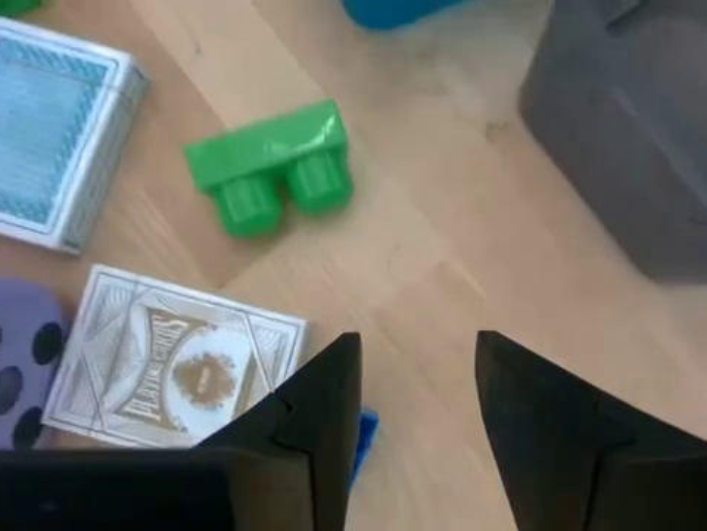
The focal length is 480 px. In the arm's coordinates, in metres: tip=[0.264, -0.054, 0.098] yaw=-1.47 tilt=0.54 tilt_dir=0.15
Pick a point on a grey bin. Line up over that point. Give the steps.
Grey bin: pixel (693, 134)
Spot straight below the gripper: (402, 353)
Gap right in the picture: about 0.085 m
Gap up in the picture: about 0.063 m
Picture right, in the arm's axes = (cos(yaw), sin(yaw)) = (cos(-1.47), sin(-1.47)) = (0.101, -0.995)
Picture up, in the arm's axes = (-sin(yaw), cos(yaw)) = (0.995, 0.101)
Move = gap right * picture right + gap up * picture up = 0.085 * (0.101, -0.995) + 0.063 * (0.995, 0.101) = (0.071, -0.078) m
New position = tip + move = (0.264, -0.054) + (0.071, -0.078) = (0.335, -0.132) m
Distance to move = sqrt(0.071^2 + (-0.078)^2) = 0.105 m
Already lined up (within 0.02 m)? 0.105 >= 0.02, so no
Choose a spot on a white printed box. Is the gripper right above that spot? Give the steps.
White printed box: pixel (178, 362)
Spot straight below the gripper: (402, 353)
Gap right in the picture: about -0.087 m
Gap up in the picture: about -0.004 m
Picture right, in the arm's axes = (cos(yaw), sin(yaw)) = (cos(-1.47), sin(-1.47)) = (0.101, -0.995)
Picture up, in the arm's axes = (-sin(yaw), cos(yaw)) = (0.995, 0.101)
Move = gap right * picture right + gap up * picture up = -0.087 * (0.101, -0.995) + (-0.004) * (0.995, 0.101) = (-0.013, 0.086) m
New position = tip + move = (0.264, -0.054) + (-0.013, 0.086) = (0.251, 0.032) m
Distance to move = sqrt((-0.013)^2 + 0.086^2) = 0.087 m
Lined up (within 0.02 m)? 0.087 >= 0.02, so no
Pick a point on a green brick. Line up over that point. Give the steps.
Green brick: pixel (267, 164)
Spot straight below the gripper: (402, 353)
Gap right in the picture: about -0.053 m
Gap up in the picture: about 0.072 m
Picture right, in the arm's axes = (cos(yaw), sin(yaw)) = (cos(-1.47), sin(-1.47)) = (0.101, -0.995)
Picture up, in the arm's axes = (-sin(yaw), cos(yaw)) = (0.995, 0.101)
Move = gap right * picture right + gap up * picture up = -0.053 * (0.101, -0.995) + 0.072 * (0.995, 0.101) = (0.066, 0.060) m
New position = tip + move = (0.264, -0.054) + (0.066, 0.060) = (0.330, 0.006) m
Distance to move = sqrt(0.066^2 + 0.060^2) = 0.089 m
Already lined up (within 0.02 m)? 0.089 >= 0.02, so no
